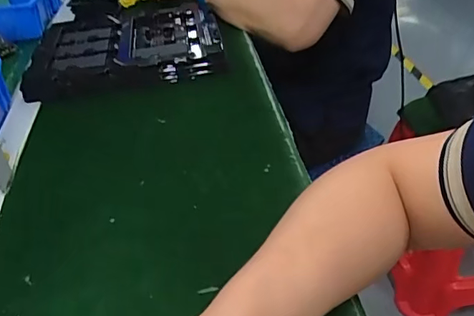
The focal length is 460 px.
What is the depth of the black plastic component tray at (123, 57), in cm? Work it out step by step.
Edge pixels: (21, 77), (224, 47)
True size ≈ 30.5 cm
Size in the image = √((224 - 21)² + (77 - 47)²) = 205 px
Depth = focal length × true size / size in the image = 460 × 30.5 / 205 = 68.4 cm
